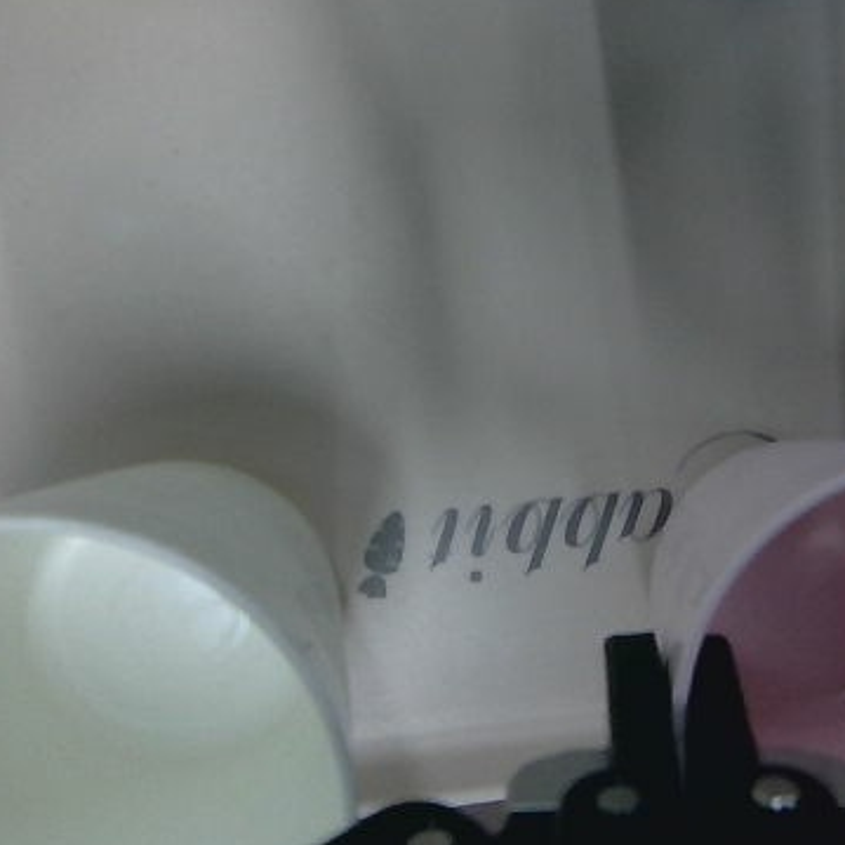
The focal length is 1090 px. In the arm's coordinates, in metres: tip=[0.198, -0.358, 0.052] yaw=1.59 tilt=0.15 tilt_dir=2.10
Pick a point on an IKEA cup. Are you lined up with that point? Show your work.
IKEA cup: at (81, 679)
Going straight down, the gripper lands at: (609, 593)
Error right in the picture: about -0.098 m
Error up in the picture: about -0.008 m
Picture right, in the arm's axes = (cos(yaw), sin(yaw)) = (cos(1.59), sin(1.59)) = (-0.019, 1.000)
Picture up, in the arm's axes = (-sin(yaw), cos(yaw)) = (-1.000, -0.019)
Move = error right * picture right + error up * picture up = -0.098 * (-0.019, 1.000) + (-0.008) * (-1.000, -0.019) = (0.010, -0.098) m
Target = tip + move = (0.198, -0.358) + (0.010, -0.098) = (0.208, -0.456) m
Distance to move = sqrt(0.010^2 + (-0.098)^2) = 0.099 m
Lined up (within 0.02 m)? 0.099 >= 0.02, so no
